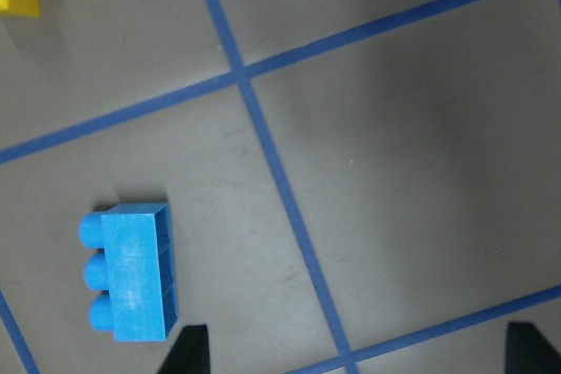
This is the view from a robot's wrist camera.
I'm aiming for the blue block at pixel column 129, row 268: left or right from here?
Left

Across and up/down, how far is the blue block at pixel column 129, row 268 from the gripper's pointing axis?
Left by 6.0 inches; down by 1.7 inches

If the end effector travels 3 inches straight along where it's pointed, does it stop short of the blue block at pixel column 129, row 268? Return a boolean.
True

